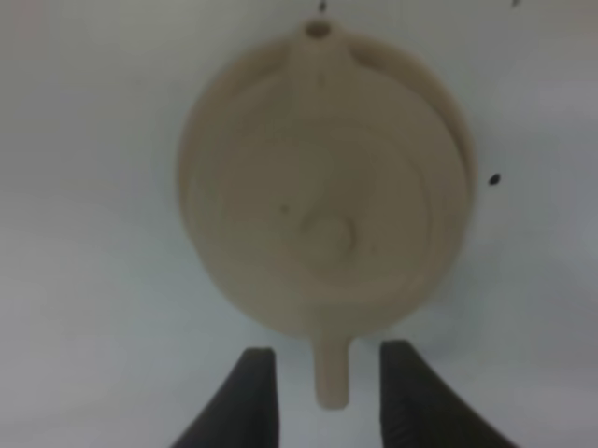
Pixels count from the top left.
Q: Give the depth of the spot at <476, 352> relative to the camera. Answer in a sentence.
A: It's roughly 23.9 centimetres from the lens.
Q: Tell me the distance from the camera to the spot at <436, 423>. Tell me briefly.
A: Approximately 8.5 centimetres.
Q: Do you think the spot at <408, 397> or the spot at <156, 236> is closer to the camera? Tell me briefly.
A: The spot at <408, 397>, it seems.
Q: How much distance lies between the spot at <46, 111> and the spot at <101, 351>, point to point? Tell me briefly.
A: About 9.7 centimetres, straight-line.
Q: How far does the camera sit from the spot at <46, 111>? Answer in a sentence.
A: Its depth is about 21.1 centimetres.
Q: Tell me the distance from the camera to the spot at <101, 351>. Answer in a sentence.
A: That's 23.3 centimetres.
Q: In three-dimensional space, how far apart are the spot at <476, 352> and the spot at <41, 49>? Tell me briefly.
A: roughly 20.8 centimetres
